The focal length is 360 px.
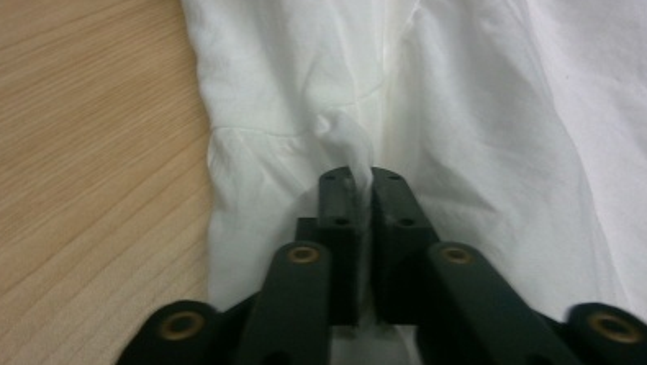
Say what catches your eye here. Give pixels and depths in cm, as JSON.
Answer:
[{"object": "cloth", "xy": [351, 154], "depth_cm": 11.0}]

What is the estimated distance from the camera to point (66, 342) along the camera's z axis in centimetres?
10.2

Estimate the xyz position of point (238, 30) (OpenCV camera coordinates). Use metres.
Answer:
(-0.033, -0.059, 0.140)

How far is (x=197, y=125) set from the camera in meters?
0.132

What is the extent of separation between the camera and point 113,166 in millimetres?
129

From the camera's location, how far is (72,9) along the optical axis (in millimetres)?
162

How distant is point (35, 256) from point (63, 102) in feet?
0.203

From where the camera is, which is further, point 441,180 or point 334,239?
point 441,180

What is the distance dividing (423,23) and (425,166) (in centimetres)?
7.6

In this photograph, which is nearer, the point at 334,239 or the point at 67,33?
the point at 334,239

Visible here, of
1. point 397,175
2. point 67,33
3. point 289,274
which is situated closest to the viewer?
point 289,274

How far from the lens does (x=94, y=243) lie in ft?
0.379

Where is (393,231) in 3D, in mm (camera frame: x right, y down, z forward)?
(15, 11, 78)

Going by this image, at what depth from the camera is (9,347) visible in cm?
10.0

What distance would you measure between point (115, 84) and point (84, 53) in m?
0.022

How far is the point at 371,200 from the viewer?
99 millimetres

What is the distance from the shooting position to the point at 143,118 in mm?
141
